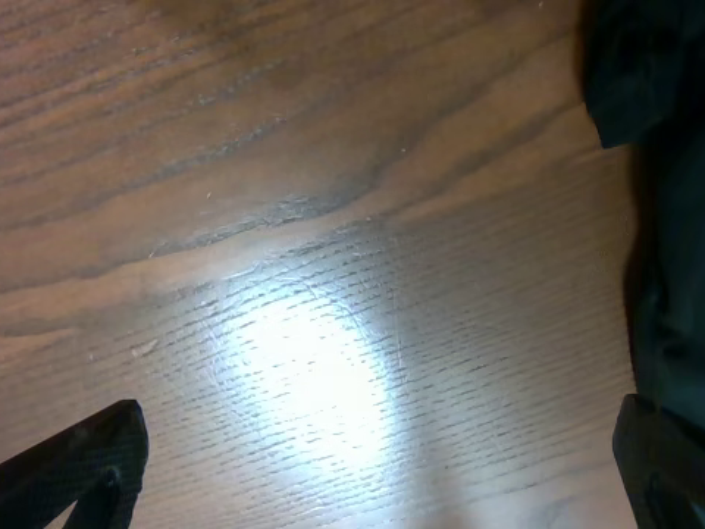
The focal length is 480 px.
Q1. Depth to point x=116, y=344, please.
A1. around 20.9 cm

Q2. the camera and point x=116, y=398 less than 10 cm apart?
A2. no

Q3. Now determine: point x=403, y=246 or point x=507, y=406, which is farther from the camera?
A3. point x=507, y=406

